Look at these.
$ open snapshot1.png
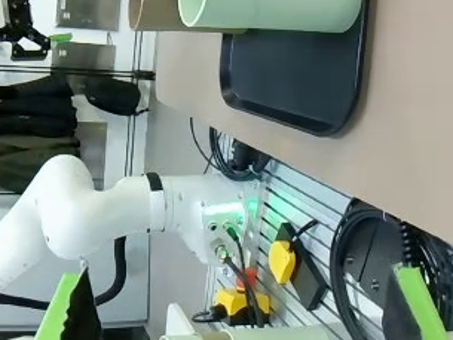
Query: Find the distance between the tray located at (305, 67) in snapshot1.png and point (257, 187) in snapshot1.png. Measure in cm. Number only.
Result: 46
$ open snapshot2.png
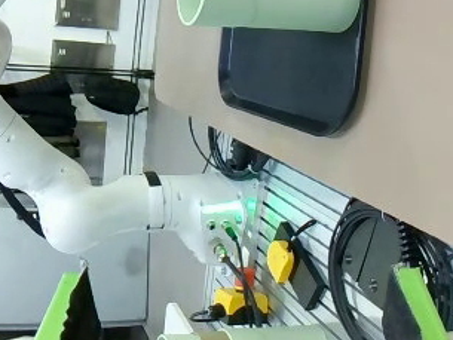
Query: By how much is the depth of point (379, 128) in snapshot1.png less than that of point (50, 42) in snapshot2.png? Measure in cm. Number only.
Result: 364
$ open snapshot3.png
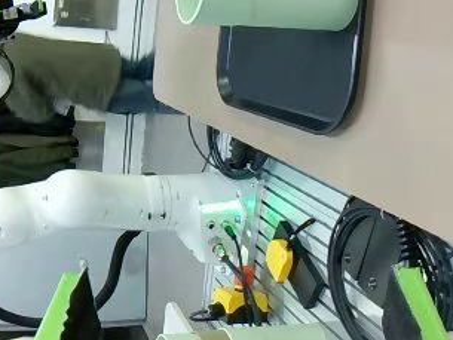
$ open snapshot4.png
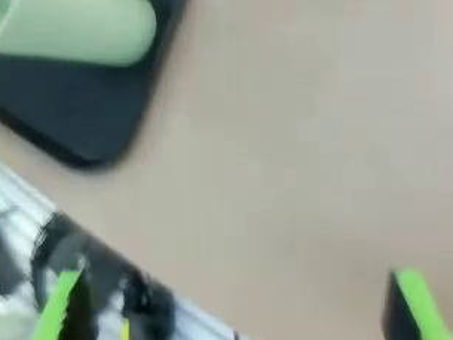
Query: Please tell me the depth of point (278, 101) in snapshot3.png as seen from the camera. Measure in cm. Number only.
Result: 64
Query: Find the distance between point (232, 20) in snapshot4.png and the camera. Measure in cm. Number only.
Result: 41
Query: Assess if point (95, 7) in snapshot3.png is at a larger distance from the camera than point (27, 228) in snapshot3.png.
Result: yes
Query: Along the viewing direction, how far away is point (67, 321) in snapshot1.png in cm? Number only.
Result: 12
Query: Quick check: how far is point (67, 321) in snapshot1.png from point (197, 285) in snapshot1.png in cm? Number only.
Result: 359
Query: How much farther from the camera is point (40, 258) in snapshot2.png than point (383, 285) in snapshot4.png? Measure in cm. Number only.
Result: 404
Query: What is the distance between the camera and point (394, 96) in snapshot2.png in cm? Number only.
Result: 45
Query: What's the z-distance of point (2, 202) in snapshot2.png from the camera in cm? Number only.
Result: 425
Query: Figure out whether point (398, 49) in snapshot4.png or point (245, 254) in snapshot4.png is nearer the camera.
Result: point (398, 49) in snapshot4.png
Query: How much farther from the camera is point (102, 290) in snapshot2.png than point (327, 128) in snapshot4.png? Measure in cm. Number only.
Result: 415
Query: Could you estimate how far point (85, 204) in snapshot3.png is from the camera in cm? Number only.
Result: 92
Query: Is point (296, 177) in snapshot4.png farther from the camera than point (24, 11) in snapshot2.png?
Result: no
